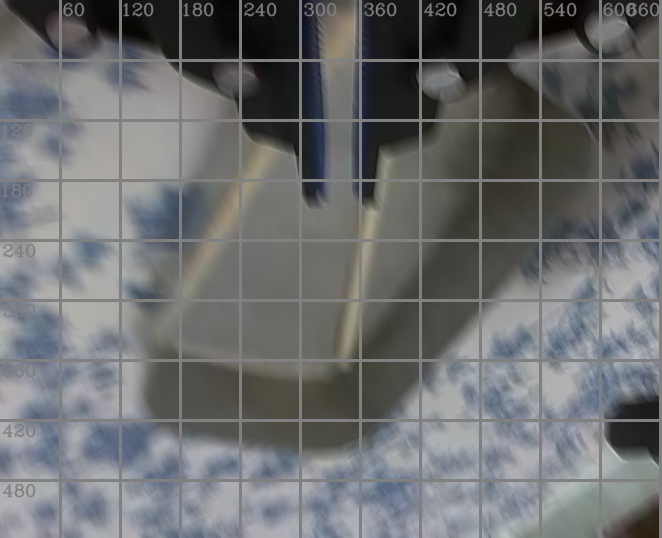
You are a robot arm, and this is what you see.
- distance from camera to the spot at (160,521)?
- around 40.7 cm
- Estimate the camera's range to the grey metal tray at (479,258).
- around 23.4 cm
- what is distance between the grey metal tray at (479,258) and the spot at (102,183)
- around 16.8 cm
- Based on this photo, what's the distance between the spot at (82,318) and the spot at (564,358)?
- around 31.5 cm
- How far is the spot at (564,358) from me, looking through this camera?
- around 35.7 cm
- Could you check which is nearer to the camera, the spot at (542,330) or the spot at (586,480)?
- the spot at (542,330)
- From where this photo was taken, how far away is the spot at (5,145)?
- around 19.1 cm
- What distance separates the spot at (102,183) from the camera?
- around 21.4 cm
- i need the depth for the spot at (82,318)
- around 25.6 cm
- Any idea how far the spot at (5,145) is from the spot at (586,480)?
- around 61.2 cm
